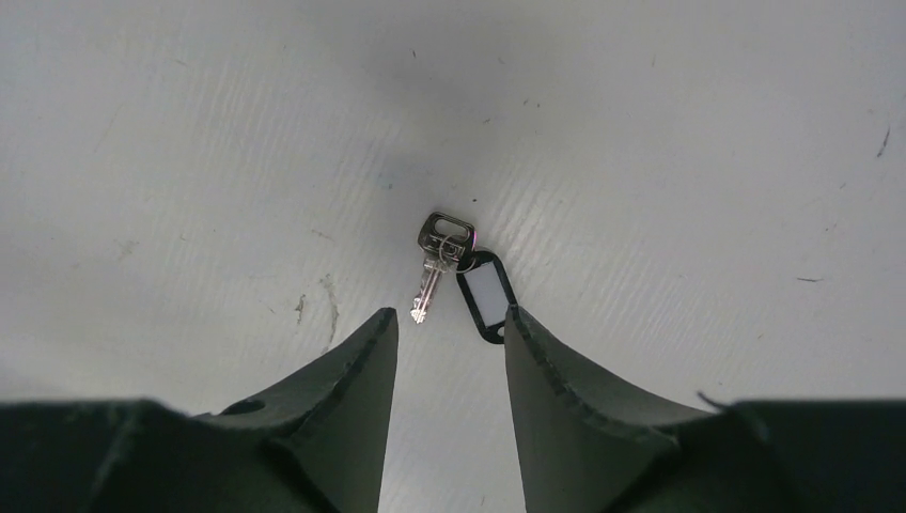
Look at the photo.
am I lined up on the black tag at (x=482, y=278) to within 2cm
no
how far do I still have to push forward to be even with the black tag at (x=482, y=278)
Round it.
5cm
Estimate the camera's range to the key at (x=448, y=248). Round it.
21cm
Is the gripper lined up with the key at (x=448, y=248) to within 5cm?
yes
